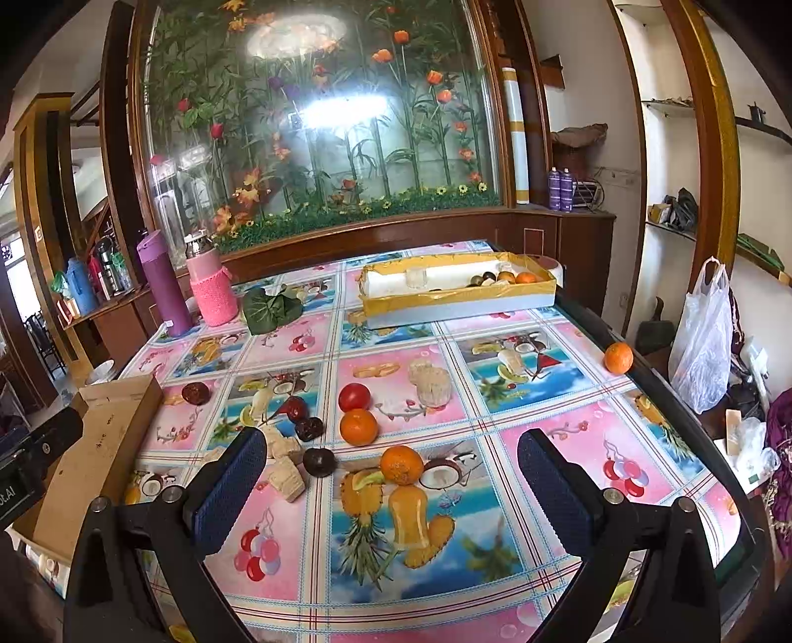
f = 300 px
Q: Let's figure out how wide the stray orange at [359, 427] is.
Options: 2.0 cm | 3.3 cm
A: 3.3 cm
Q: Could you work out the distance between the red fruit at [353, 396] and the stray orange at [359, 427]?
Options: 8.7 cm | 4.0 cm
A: 4.0 cm
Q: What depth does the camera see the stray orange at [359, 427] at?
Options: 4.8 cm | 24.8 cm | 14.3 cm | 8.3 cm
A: 24.8 cm
